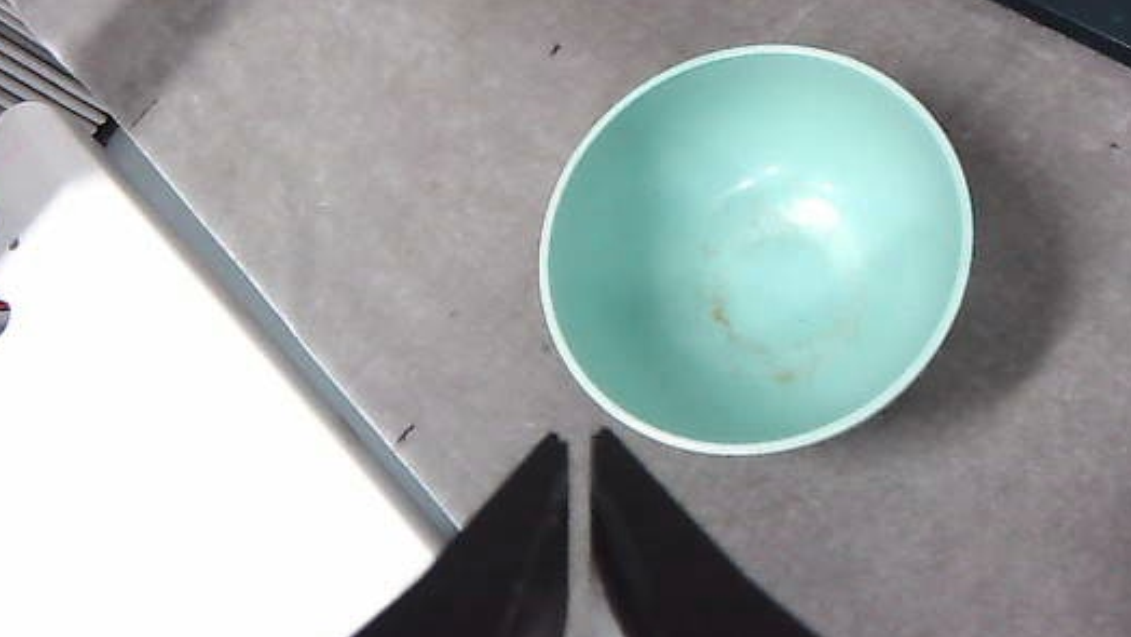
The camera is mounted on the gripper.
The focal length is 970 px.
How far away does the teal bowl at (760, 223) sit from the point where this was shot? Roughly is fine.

Close to 32 cm.

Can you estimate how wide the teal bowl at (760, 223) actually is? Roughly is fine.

My estimate is 12 cm.

